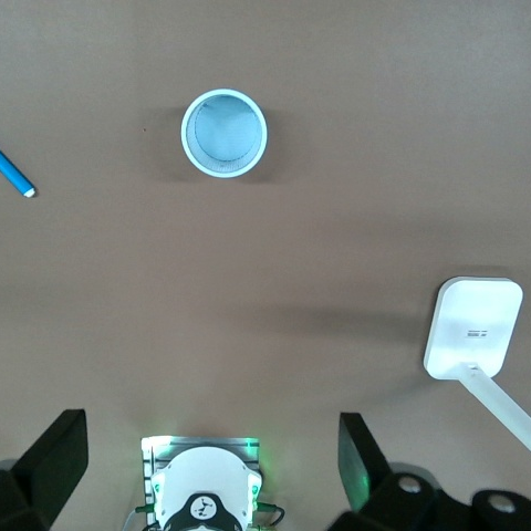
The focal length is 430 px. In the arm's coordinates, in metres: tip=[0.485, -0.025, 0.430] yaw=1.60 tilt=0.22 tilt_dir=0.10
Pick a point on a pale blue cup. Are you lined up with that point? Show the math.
Pale blue cup: at (225, 133)
Going straight down, the gripper lands at: (229, 205)
Gap right in the picture ≈ -0.002 m
Gap up in the picture ≈ 0.094 m
Picture right, in the arm's axes = (cos(yaw), sin(yaw)) = (cos(1.60), sin(1.60)) = (-0.029, 1.000)
Picture up, in the arm's axes = (-sin(yaw), cos(yaw)) = (-1.000, -0.029)
Move = gap right × picture right + gap up × picture up = -0.002 × (-0.029, 1.000) + 0.094 × (-1.000, -0.029) = (-0.094, -0.005) m
Target = tip + move = (0.485, -0.025) + (-0.094, -0.005) = (0.391, -0.030) m
Distance to move = √((-0.094)² + (-0.005)²) = 0.094 m
Lined up (within 0.02 m)? 0.094 ≥ 0.02, so no
